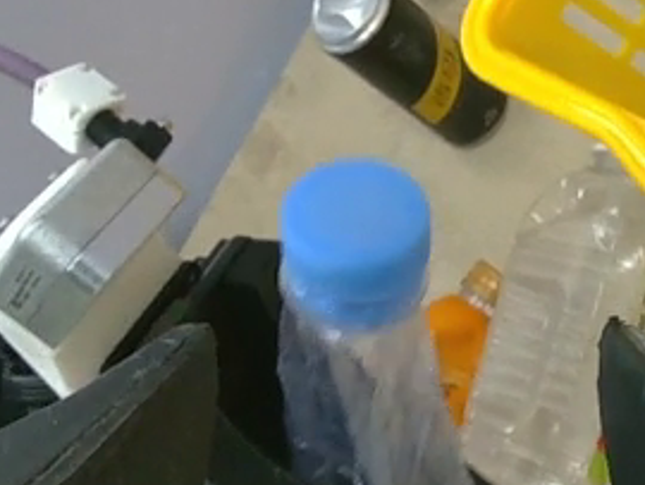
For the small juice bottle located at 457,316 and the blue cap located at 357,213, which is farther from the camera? The small juice bottle is further.
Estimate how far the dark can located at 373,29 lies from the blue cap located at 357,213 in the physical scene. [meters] Estimated: 0.350 m.
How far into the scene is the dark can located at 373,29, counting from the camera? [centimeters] Its depth is about 53.1 cm.
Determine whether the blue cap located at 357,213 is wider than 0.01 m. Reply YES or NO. YES.
